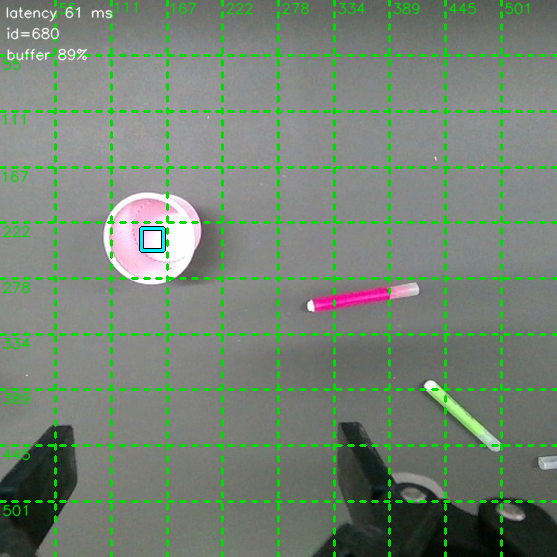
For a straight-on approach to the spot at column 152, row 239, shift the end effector 3.6 inches to the left and 3.2 inches up.
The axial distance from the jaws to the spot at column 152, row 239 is 14.9 inches.
